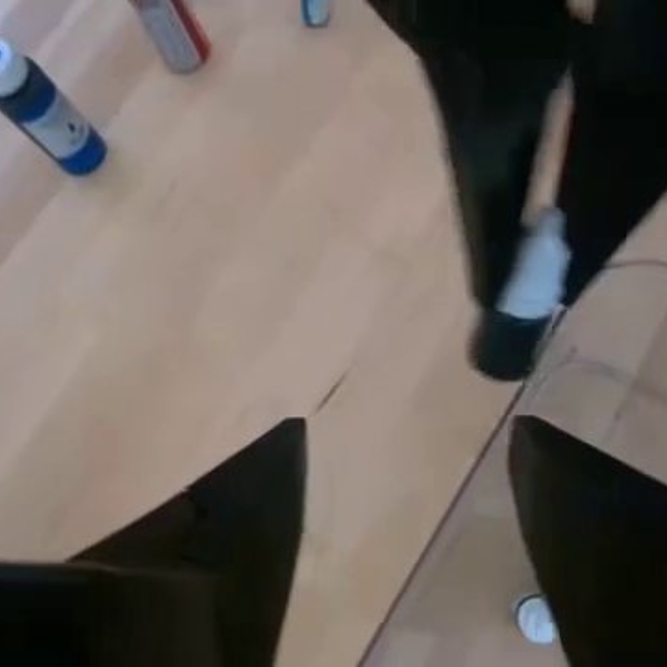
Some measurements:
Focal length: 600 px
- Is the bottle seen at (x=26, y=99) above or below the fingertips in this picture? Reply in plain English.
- The bottle seen at (x=26, y=99) appears above the fingertips in the picture.
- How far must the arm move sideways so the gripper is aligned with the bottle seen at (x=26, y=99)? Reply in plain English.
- For the fingers to line up with the bottle seen at (x=26, y=99), the hand should shift 18.7 cm left.
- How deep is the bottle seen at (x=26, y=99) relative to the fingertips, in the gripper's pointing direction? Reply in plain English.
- The remaining forward travel before the fingers are even with the bottle seen at (x=26, y=99) is 26.8 cm.
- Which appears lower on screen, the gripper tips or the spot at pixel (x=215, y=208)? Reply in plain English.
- In the picture, the gripper tips appear lower than the spot at pixel (x=215, y=208).
